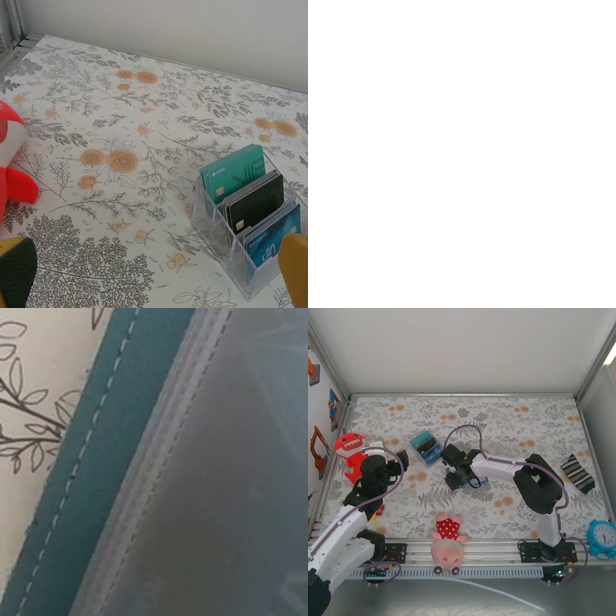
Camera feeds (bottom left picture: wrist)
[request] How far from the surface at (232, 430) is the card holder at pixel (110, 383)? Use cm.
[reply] 2.0 centimetres
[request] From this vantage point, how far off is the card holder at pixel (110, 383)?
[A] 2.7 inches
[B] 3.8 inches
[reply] [B] 3.8 inches
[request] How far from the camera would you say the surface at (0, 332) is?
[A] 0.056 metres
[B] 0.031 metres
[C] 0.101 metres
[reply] [C] 0.101 metres
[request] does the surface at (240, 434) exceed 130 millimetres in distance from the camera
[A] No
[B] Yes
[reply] [A] No
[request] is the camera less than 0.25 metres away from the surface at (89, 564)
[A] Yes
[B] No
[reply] [A] Yes
